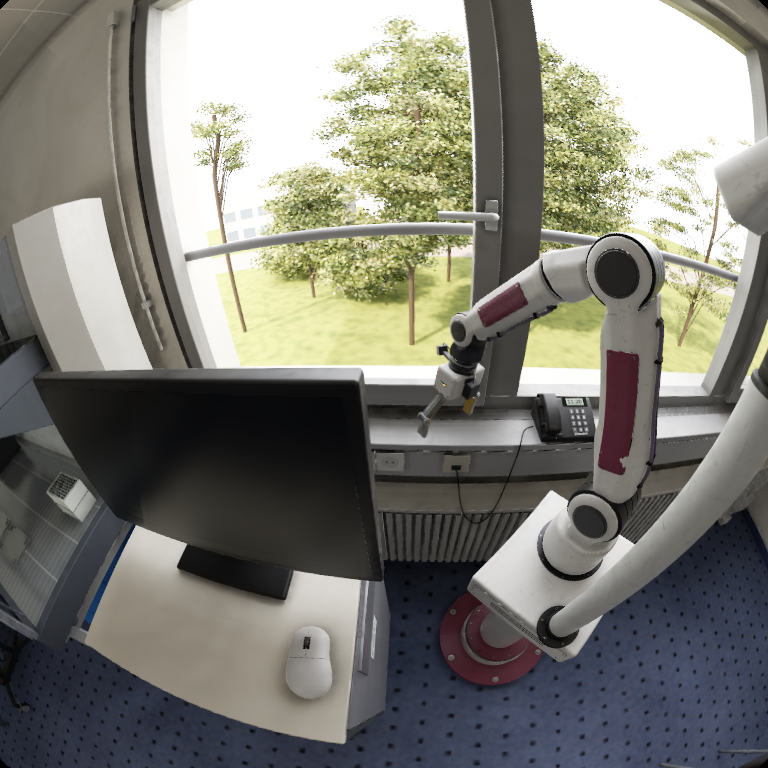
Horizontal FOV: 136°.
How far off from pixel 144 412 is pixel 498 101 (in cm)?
80.6

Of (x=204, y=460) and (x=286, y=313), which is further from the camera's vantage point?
(x=286, y=313)

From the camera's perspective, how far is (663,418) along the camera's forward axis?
0.841 meters

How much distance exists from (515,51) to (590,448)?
111.1cm

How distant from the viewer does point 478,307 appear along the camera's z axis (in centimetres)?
55.5

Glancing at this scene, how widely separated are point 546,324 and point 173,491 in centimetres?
1253.3

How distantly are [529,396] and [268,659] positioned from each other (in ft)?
3.045

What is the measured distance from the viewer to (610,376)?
35.9cm

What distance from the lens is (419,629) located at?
1.115 metres

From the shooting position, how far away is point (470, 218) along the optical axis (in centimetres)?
57.5

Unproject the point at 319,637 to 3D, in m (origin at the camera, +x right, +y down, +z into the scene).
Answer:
(-0.087, 0.342, 0.337)

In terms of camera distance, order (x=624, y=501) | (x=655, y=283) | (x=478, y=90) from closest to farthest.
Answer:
1. (x=655, y=283)
2. (x=624, y=501)
3. (x=478, y=90)

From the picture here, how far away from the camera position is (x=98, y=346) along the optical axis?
52.3 centimetres

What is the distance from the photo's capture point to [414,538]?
113.8 cm

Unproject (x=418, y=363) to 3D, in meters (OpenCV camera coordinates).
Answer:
(0.969, -0.576, 9.037)

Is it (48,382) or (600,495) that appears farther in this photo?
(600,495)

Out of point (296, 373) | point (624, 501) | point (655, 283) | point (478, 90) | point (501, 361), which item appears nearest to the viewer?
point (296, 373)

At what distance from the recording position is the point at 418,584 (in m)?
1.302

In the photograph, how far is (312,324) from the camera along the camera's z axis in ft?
38.747

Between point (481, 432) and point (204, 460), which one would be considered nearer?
point (204, 460)

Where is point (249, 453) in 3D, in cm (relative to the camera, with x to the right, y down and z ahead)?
(-12.0, 6.2, 26.7)

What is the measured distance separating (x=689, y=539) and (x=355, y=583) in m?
0.447

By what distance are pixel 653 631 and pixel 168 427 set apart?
1.967 metres
